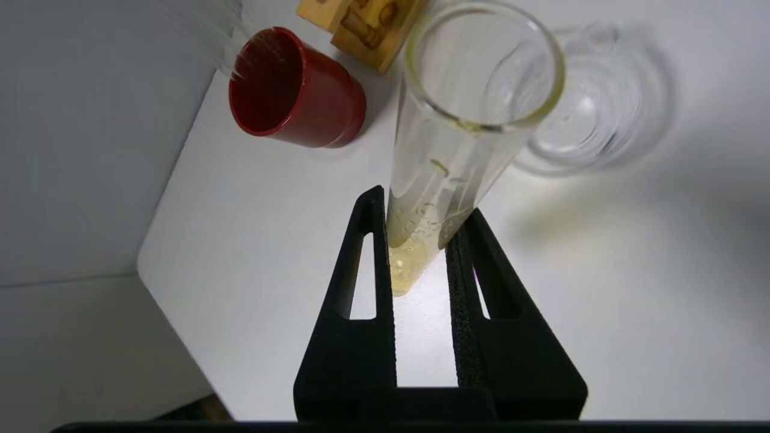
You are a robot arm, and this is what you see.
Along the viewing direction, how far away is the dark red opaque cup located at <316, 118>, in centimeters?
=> 29.4 cm
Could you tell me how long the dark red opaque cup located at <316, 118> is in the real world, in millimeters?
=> 113 mm
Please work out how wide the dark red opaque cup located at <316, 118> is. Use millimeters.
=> 76 mm
